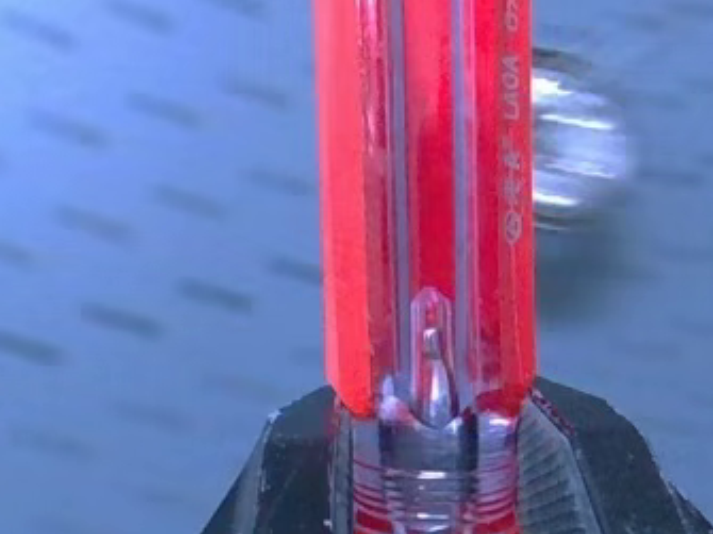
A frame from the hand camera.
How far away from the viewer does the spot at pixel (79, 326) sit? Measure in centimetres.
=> 22.0
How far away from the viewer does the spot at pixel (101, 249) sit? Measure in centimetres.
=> 22.3
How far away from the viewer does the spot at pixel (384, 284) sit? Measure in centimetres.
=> 9.4
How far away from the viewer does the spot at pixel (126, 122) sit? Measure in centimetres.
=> 22.4
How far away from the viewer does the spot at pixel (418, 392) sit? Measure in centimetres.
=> 9.4
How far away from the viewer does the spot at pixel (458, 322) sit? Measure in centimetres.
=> 9.3
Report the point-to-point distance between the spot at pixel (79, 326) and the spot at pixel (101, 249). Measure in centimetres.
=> 2.1
